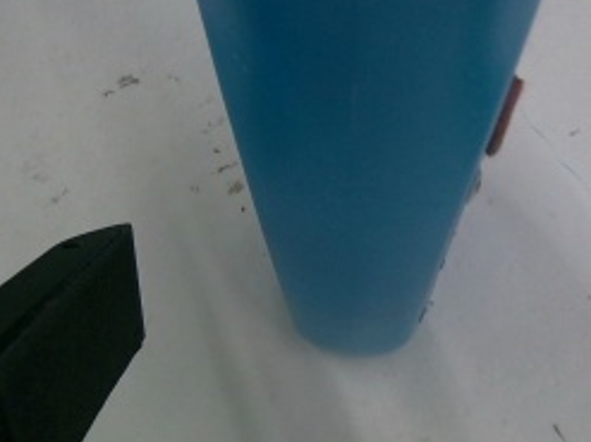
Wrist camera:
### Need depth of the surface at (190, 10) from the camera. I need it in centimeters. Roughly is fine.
The camera is 25 cm from the surface at (190, 10).

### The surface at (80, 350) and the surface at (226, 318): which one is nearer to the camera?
The surface at (80, 350) is in front.

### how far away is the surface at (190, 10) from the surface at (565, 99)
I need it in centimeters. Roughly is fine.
approx 17 cm

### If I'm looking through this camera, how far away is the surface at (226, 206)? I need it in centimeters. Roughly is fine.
Approximately 20 cm.

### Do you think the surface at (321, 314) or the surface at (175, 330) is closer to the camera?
the surface at (321, 314)

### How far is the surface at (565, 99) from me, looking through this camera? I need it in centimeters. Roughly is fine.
Maybe 21 cm.

